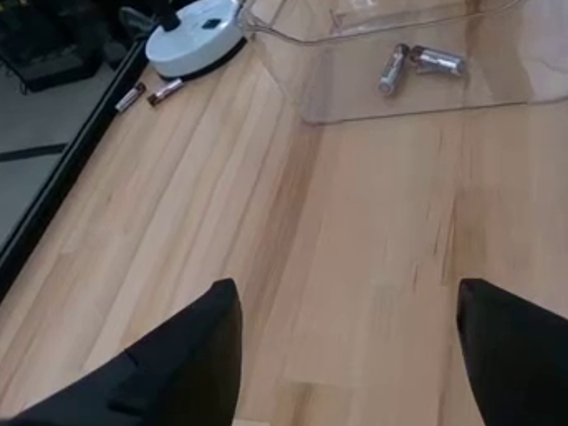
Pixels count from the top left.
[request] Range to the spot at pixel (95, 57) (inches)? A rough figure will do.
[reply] Roughly 113 inches.
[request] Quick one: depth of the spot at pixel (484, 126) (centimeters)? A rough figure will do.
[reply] About 38 centimeters from the camera.
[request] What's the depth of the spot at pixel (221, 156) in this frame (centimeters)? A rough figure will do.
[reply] Roughly 48 centimeters from the viewpoint.
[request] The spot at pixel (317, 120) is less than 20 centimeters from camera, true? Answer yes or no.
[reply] No.
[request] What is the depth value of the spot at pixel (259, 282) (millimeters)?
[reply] That's 374 millimeters.
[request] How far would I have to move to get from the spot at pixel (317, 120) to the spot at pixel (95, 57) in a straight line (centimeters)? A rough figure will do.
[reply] 273 centimeters or so.
